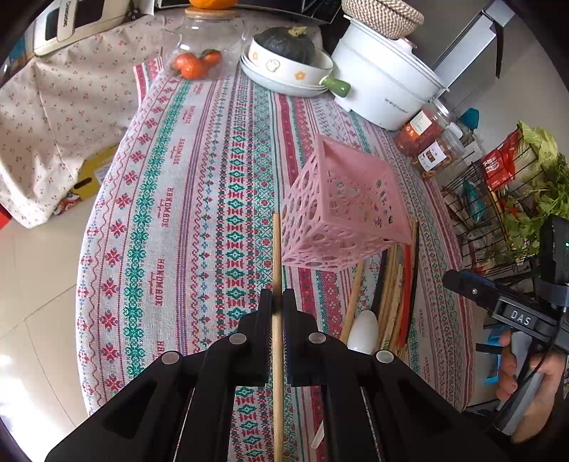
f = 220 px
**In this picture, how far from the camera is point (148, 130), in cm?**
21.0 cm

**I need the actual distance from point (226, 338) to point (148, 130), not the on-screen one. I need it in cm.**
25.8 cm

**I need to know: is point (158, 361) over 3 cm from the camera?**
Yep

